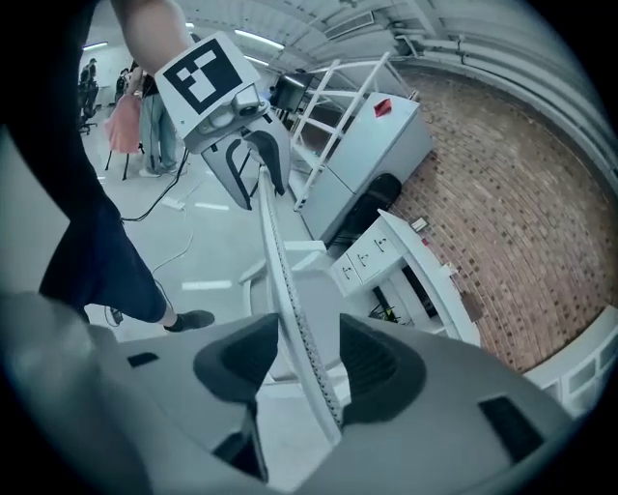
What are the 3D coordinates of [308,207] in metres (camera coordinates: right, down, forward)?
(0.014, -0.425, 1.600)

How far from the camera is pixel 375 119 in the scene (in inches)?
34.08

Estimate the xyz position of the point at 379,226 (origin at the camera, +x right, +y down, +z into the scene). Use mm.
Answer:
(515, -134, 981)

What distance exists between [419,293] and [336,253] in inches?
36.32

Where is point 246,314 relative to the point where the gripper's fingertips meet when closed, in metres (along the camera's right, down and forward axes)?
(-0.358, 0.366, 0.691)

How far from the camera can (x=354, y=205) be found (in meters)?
1.22

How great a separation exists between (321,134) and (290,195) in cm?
146.0

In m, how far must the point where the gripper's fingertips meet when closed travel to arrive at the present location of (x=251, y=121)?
0.20

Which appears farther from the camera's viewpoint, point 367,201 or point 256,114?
point 367,201

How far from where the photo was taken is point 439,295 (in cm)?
58.7

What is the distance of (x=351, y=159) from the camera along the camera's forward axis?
109.2 centimetres

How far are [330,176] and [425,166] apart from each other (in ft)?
3.09

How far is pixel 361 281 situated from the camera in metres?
1.08

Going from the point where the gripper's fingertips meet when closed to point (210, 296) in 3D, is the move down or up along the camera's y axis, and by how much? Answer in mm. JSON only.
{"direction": "down", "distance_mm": 252}

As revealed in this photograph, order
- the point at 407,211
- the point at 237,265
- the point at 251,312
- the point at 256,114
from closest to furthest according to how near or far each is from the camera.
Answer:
the point at 256,114, the point at 251,312, the point at 237,265, the point at 407,211

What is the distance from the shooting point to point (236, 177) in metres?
0.16

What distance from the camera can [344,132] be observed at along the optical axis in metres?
1.22

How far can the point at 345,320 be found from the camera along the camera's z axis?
89 mm

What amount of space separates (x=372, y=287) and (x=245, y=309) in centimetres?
121.0

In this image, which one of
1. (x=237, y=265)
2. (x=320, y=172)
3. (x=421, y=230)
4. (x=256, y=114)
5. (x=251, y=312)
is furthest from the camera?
(x=320, y=172)

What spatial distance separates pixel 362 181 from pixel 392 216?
14.55 inches

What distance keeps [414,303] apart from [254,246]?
1.47m

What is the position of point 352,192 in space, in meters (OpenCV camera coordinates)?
(0.369, -0.424, 1.113)

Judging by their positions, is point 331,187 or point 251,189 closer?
point 331,187

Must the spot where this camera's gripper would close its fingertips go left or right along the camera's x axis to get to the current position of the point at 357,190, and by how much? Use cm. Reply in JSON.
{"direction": "right", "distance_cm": 41.4}

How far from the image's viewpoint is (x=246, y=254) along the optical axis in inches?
41.95

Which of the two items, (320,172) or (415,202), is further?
(320,172)
